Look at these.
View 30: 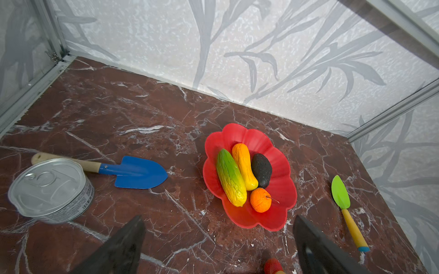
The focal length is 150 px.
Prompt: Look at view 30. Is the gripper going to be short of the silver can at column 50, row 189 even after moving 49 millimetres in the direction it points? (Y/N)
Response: Y

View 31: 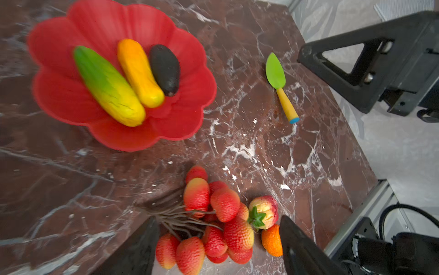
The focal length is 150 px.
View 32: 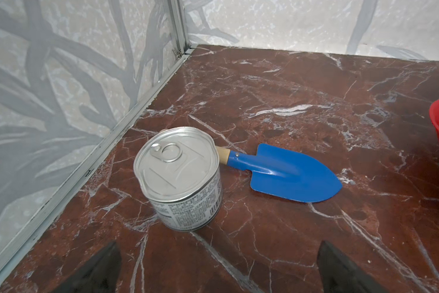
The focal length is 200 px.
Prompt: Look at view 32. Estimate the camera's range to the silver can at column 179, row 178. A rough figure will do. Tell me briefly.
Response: 166 millimetres or so.

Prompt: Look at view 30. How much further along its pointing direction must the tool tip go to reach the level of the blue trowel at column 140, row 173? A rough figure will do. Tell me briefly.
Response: Close to 192 millimetres.

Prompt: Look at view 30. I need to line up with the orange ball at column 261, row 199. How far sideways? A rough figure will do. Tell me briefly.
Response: 98 millimetres to the right, more or less.

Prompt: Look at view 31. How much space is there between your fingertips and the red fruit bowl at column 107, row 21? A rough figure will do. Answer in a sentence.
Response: The red fruit bowl at column 107, row 21 is 345 millimetres away.

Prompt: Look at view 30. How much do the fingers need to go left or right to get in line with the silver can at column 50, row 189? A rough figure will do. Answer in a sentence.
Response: My estimate is 232 millimetres to the left.

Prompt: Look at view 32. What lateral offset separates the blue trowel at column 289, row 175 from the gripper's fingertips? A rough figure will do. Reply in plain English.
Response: Roughly 81 millimetres to the right for the blue trowel at column 289, row 175.

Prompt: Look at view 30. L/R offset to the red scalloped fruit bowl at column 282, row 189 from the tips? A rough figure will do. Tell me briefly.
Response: Best guess: 170 millimetres to the right.

